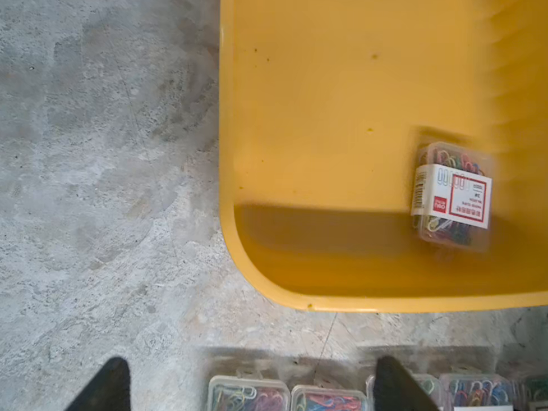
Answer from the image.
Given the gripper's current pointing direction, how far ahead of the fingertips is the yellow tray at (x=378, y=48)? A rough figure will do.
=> roughly 25 centimetres
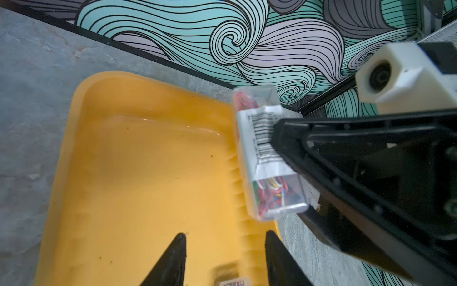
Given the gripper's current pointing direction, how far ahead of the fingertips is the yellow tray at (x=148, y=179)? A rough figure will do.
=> roughly 12 centimetres
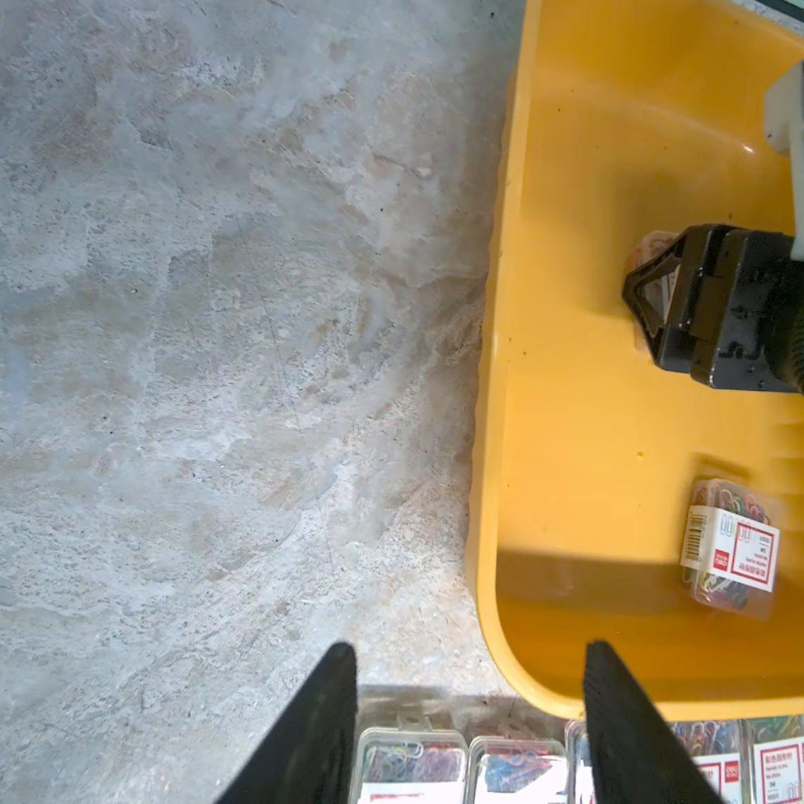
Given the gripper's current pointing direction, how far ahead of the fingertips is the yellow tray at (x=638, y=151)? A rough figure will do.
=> roughly 30 centimetres
